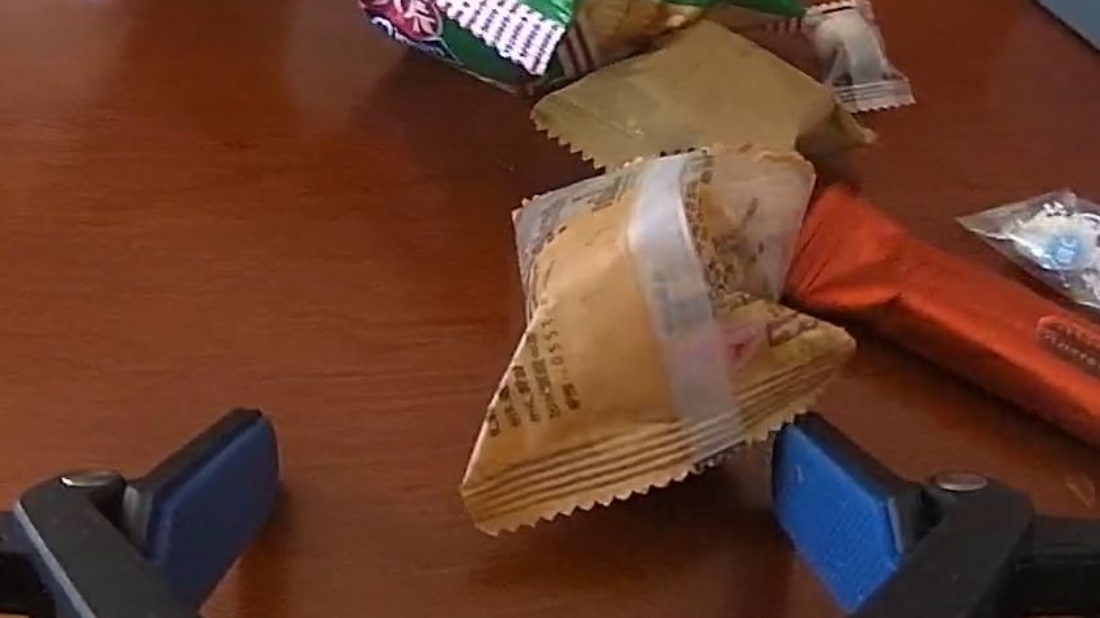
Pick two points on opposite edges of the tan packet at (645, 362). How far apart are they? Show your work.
Actual size ≈ 4.7 cm
Opposite edges: (592, 180), (679, 476)
Size in pixels = √((679 - 592)² + (476 - 180)²) = 309 px
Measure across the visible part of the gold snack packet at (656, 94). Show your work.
Actual size ≈ 6.7 cm
Opposite edges: (539, 101), (822, 86)
Size in pixels = √((822 - 539)² + (101 - 86)²) = 283 px
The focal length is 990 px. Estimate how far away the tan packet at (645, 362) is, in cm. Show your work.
Depth = focal length × actual size / size in pixels = 990 × 4.7 / 309 = 15.1 cm
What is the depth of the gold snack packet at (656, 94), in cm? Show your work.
Depth = focal length × actual size / size in pixels = 990 × 6.7 / 283 = 23.4 cm
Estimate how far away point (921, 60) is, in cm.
28.4
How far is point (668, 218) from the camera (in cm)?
13.9
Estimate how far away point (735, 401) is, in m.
0.141
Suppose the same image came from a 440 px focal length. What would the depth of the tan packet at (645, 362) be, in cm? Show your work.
Depth = focal length × actual size / size in pixels = 440 × 4.7 / 309 = 6.7 cm
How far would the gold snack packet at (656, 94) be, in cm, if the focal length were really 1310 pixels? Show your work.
Depth = focal length × actual size / size in pixels = 1310 × 6.7 / 283 = 31.0 cm
